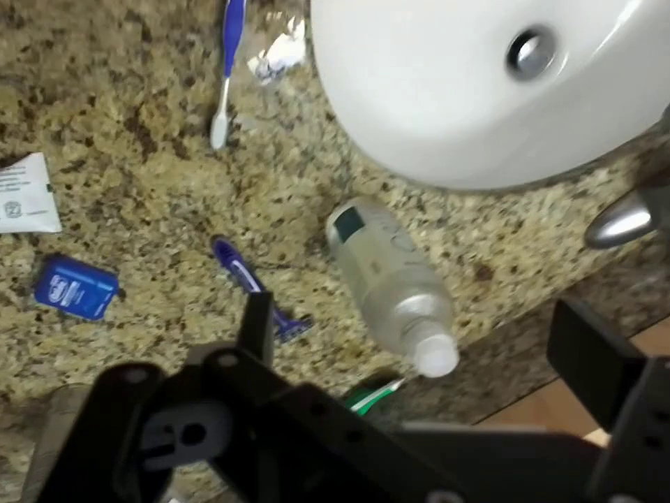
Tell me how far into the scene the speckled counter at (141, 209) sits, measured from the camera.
0.373 meters
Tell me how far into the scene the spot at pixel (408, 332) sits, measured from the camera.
0.297 meters
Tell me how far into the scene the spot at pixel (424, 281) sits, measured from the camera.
0.313 meters
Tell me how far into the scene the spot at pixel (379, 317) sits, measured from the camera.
0.312 meters
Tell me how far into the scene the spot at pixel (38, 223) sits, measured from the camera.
0.332 meters
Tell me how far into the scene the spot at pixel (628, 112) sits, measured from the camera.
0.436 meters
